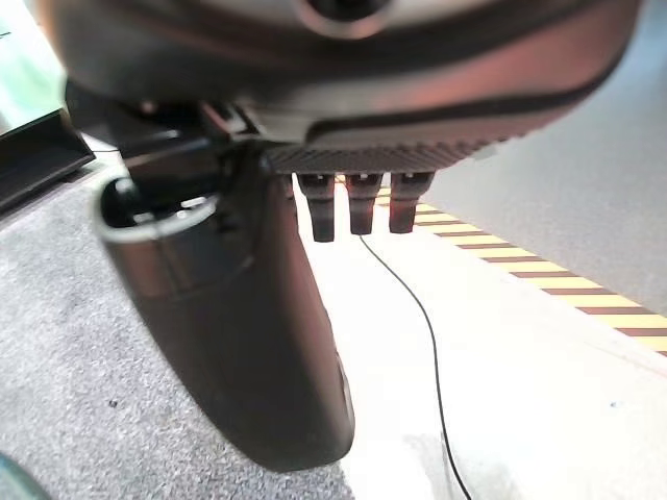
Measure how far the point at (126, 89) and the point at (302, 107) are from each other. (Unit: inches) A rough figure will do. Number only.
1
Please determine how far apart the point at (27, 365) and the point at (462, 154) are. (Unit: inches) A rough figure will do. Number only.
34
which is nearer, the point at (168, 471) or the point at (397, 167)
point at (397, 167)
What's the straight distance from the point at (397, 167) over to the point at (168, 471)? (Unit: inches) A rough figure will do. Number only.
21
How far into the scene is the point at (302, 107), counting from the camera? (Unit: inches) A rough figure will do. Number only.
2
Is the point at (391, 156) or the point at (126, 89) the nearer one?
point at (126, 89)
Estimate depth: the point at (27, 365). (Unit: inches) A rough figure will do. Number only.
24
